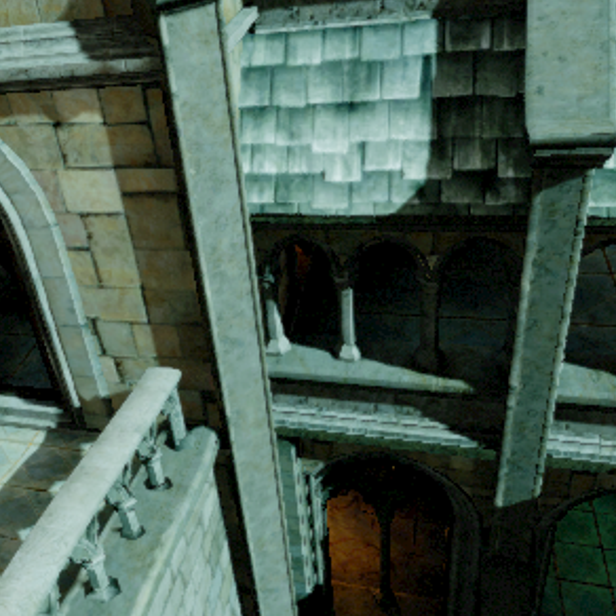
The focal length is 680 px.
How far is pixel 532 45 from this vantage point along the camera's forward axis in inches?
257

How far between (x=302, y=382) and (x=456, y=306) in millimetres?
3481

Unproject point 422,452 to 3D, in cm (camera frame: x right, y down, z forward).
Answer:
(141, 188, 955)

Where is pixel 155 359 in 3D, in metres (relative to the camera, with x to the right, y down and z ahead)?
(-1.73, 0.57, 7.38)

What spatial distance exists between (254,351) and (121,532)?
88.0 inches

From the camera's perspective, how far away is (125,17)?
531 centimetres

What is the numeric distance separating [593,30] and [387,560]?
27.5 feet

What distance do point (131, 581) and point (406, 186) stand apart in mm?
4650

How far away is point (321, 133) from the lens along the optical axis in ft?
24.3

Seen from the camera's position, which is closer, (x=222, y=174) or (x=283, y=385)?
(x=222, y=174)

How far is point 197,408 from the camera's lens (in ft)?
25.4

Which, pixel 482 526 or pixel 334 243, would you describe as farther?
pixel 482 526

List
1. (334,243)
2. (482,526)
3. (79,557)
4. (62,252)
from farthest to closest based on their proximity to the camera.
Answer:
(482,526) → (334,243) → (62,252) → (79,557)

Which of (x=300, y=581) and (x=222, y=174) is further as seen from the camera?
(x=300, y=581)

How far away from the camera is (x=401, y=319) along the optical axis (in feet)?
36.6

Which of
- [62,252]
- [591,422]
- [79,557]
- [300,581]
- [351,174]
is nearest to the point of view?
[79,557]

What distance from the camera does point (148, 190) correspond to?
609 centimetres

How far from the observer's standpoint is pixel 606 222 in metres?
7.08

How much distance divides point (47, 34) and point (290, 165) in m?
2.97

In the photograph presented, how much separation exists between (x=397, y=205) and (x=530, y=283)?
5.13ft

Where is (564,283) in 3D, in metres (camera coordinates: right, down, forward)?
(2.49, -0.28, 7.42)

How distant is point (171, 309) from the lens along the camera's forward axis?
691cm

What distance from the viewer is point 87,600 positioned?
5.75m
